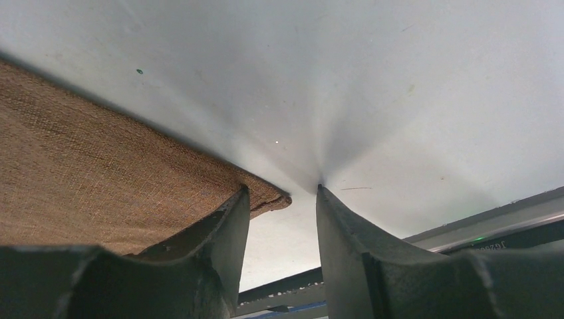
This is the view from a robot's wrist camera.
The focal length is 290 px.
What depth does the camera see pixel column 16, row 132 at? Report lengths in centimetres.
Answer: 11.3 centimetres
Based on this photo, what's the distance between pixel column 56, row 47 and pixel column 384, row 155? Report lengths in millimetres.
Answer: 124 millimetres
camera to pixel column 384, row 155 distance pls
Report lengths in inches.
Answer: 5.0 inches
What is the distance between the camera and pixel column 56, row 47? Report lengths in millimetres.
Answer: 85 millimetres
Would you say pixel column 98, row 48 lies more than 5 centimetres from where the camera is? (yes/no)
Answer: yes
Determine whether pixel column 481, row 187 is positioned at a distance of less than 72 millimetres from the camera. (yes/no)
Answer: no
